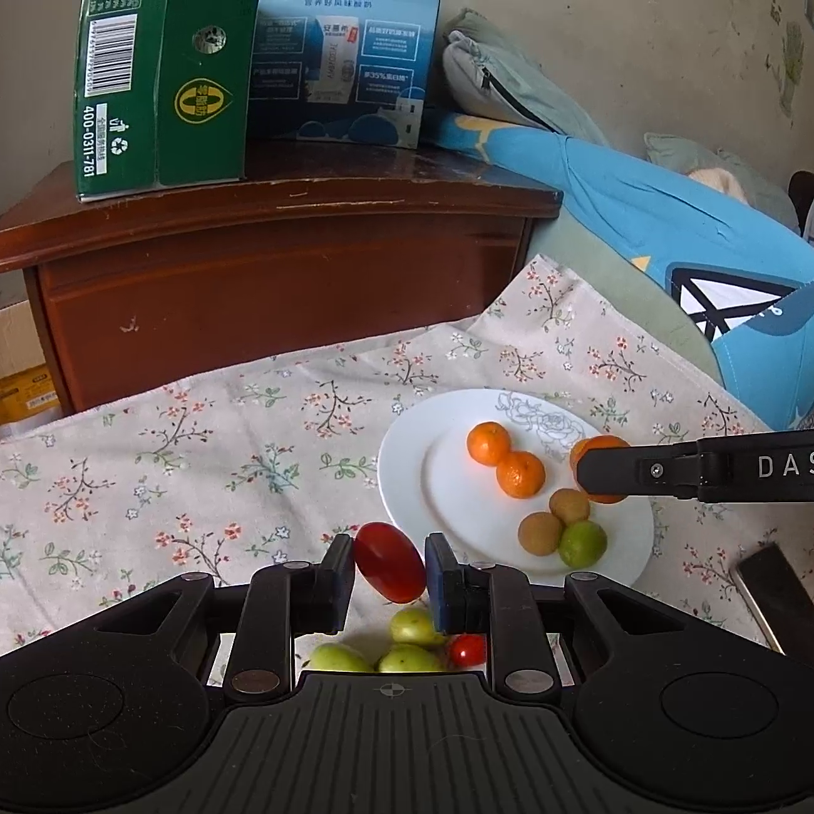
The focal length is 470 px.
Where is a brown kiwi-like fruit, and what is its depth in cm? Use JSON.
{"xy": [540, 532], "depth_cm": 27.0}
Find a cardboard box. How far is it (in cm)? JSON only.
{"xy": [161, 69], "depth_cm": 19.0}
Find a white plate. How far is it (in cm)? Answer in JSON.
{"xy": [432, 487], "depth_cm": 31.3}
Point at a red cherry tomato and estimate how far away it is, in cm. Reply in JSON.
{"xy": [387, 558], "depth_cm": 14.3}
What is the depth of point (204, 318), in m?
0.330
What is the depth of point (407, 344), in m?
0.444
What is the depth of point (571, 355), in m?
0.435
